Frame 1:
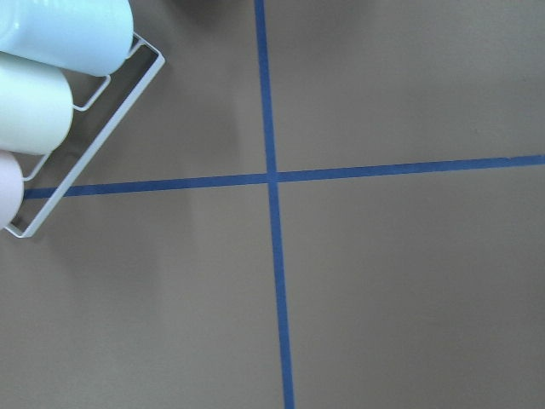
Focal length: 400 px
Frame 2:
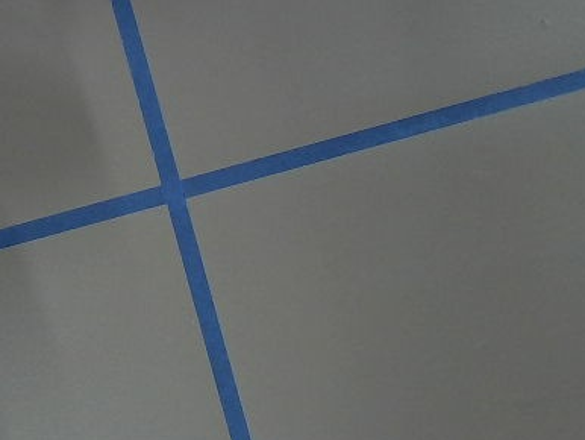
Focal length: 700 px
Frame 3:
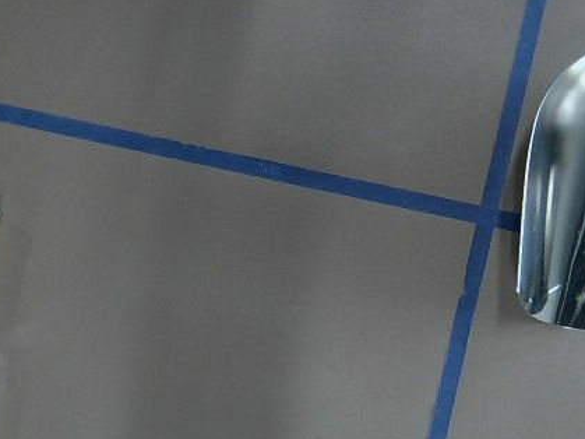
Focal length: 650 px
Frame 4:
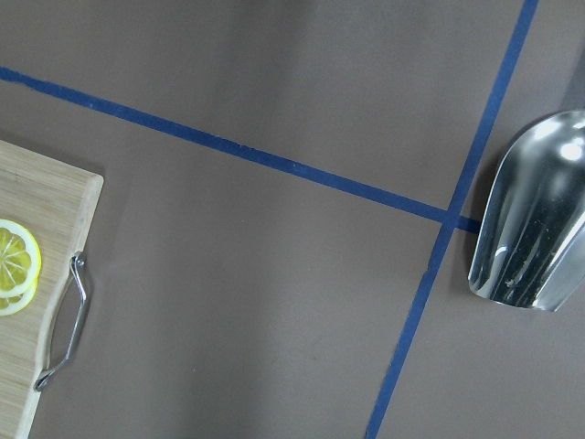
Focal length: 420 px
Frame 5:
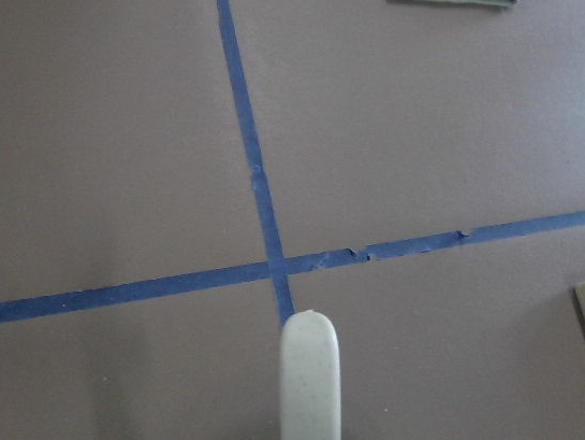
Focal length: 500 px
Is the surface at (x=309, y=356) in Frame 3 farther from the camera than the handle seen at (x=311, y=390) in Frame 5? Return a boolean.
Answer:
True
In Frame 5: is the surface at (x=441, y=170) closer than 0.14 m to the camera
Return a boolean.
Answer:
False
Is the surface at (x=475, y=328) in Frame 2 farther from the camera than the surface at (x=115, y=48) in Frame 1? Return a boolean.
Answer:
True
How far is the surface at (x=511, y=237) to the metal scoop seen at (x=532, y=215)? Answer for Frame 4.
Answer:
0.02 m.
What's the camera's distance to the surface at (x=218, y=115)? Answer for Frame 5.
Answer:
0.30 m.
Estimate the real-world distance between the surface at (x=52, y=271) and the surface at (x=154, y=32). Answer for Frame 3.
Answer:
0.14 m.
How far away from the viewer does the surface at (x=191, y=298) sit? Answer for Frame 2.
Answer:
0.36 m.
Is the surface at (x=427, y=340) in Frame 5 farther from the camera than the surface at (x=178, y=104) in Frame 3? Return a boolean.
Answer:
False
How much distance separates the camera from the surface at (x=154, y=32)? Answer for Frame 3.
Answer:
0.37 m.
